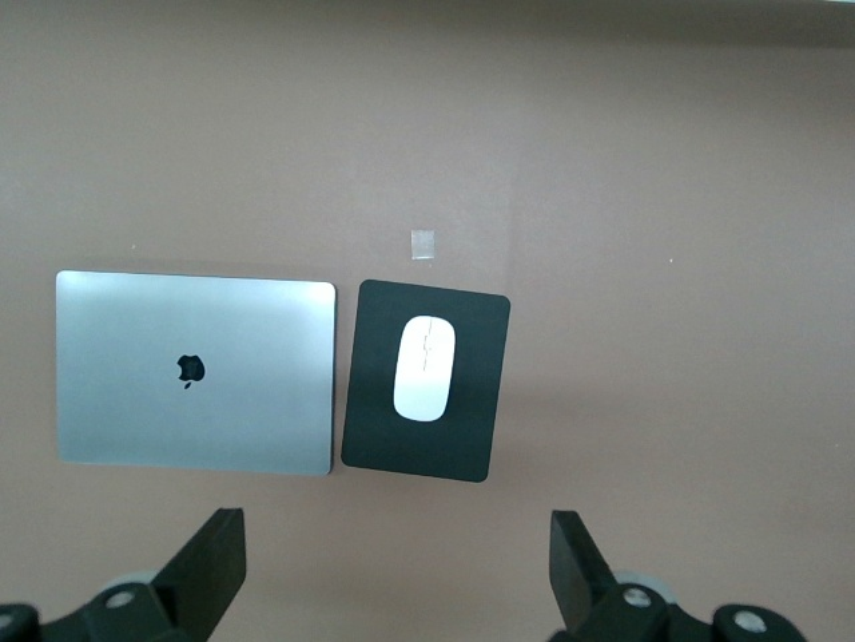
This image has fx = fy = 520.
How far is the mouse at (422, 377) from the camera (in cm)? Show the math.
Physical span: about 11.6 cm
Endpoints: (417, 421), (431, 316)
Apparent span = sqrt((431 - 417)^2 + (421 - 316)^2) = 106 px
Depth = focal length * physical span / apparent span = 520 * 11.6 / 106 = 56.9 cm
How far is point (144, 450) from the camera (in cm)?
57.0
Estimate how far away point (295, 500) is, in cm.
57.9
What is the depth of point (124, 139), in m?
0.551
